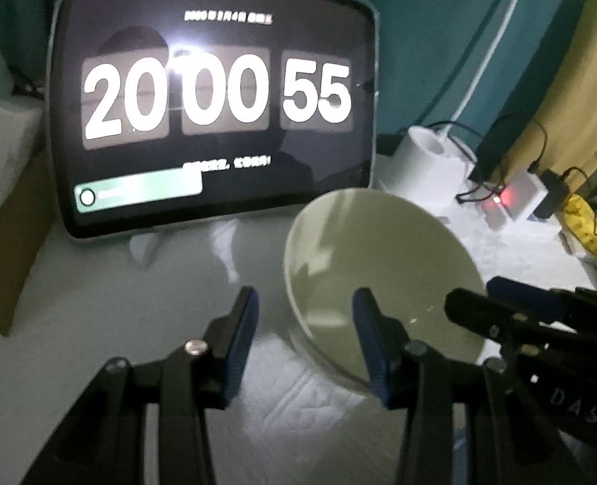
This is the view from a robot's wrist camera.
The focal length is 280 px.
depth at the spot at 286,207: 21.2 cm
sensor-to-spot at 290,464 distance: 11.8 cm
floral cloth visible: No
